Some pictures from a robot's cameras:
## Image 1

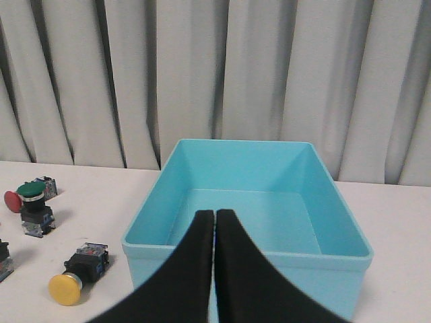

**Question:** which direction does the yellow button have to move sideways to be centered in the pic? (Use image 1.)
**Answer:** Right.

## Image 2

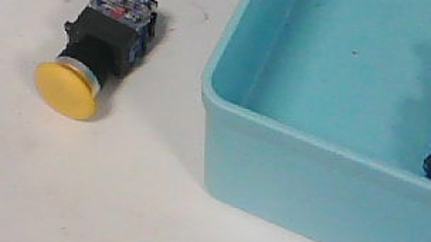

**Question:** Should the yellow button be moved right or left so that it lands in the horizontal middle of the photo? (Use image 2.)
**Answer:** Right.

